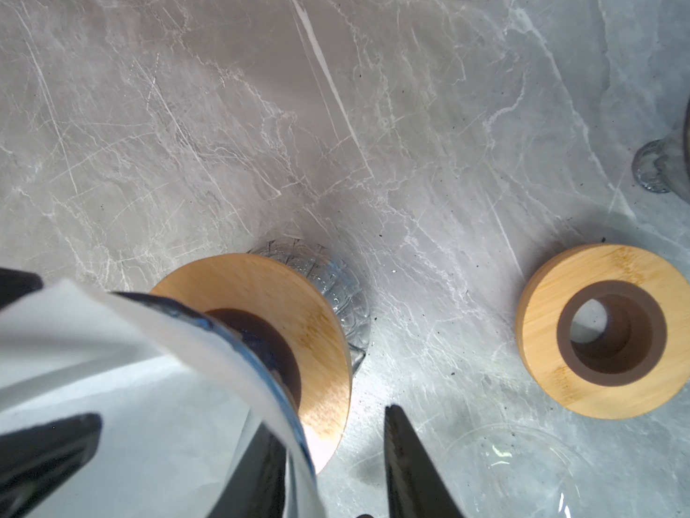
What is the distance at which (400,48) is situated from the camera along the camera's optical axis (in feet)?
0.695

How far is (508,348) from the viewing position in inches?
8.91

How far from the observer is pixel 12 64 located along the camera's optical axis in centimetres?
24.5

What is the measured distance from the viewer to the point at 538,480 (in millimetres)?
234

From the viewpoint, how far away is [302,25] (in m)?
0.217

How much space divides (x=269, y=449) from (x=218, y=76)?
0.240 meters

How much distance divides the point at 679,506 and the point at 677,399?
0.229 ft

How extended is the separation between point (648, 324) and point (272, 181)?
254mm

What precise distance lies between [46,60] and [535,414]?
45.0cm

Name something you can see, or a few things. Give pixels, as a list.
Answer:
- loose wooden ring (608, 329)

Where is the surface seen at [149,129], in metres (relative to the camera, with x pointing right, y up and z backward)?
(-0.151, 0.094, -0.238)

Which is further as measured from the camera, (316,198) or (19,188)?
(19,188)

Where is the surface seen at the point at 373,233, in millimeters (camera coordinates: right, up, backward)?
(20, 18, -228)

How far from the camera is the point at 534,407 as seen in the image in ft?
0.751

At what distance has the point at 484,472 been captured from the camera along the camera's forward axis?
0.780 feet

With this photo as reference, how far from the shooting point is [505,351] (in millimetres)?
227

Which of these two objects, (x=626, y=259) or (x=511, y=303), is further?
(x=511, y=303)

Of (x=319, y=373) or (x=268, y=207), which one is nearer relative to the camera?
(x=319, y=373)
